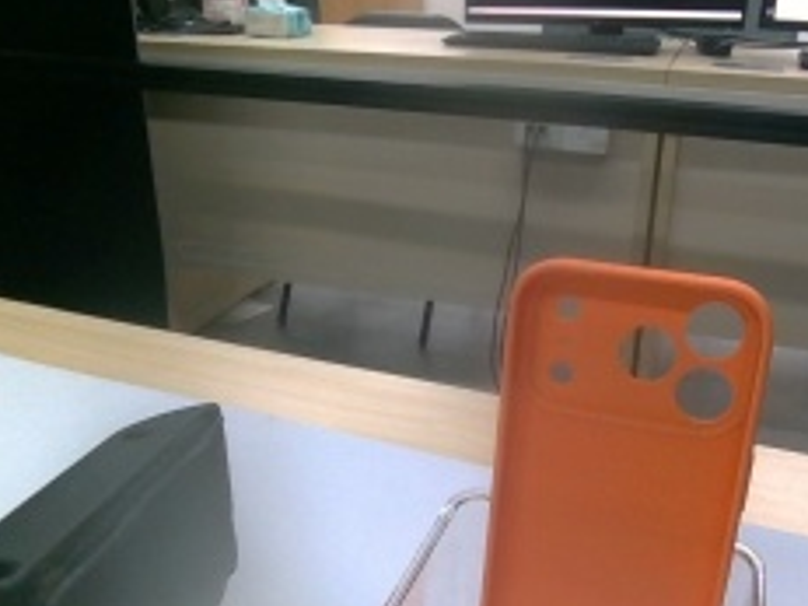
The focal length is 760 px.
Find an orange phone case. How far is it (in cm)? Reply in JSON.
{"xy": [634, 397], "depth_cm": 22.6}
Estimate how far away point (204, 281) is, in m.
2.03
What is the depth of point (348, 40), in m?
1.55
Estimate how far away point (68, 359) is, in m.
0.53
